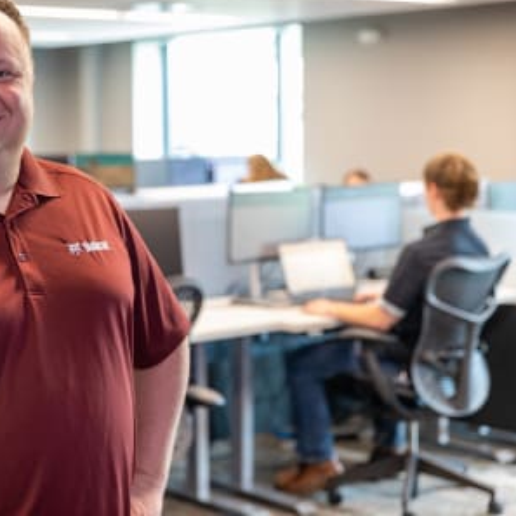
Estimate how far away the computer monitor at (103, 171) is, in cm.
681.2
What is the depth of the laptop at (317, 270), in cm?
478.1
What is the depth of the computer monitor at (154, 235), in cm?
447.7
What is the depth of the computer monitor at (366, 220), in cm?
528.9
